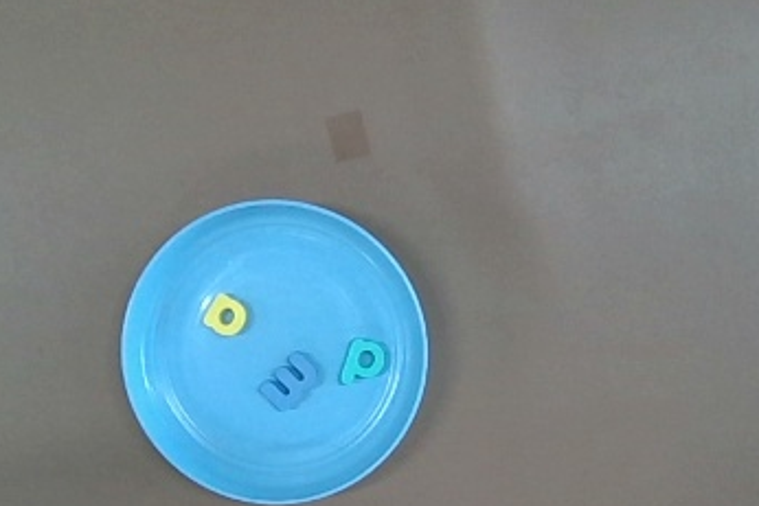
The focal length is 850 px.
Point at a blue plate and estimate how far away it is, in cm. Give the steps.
Position in the image: (198, 437)
Endpoints: (121, 352), (428, 352)
Apparent size = 428 − 121 = 307 px
Physical size ≈ 19.9 cm
Distance = focal length × physical size / apparent size = 850 × 19.9 / 307 = 55.1 cm
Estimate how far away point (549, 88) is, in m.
0.553
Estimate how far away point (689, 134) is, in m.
0.553
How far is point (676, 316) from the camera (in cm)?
56.4
